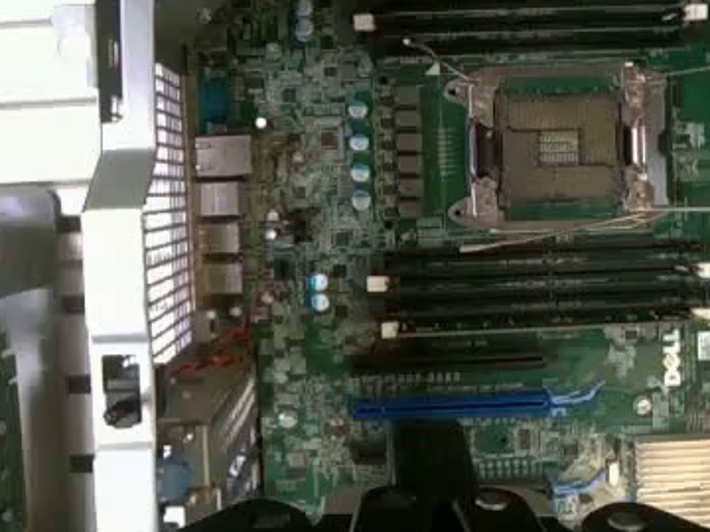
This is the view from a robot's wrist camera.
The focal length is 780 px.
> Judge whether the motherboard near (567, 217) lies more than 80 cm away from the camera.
No.
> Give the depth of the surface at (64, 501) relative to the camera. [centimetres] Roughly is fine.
39 cm.
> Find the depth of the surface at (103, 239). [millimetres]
207 mm.
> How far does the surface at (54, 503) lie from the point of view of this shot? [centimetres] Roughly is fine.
39 cm.
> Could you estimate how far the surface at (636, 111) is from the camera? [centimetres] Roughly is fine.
34 cm.
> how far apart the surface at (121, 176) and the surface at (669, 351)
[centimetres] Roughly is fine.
26 cm.
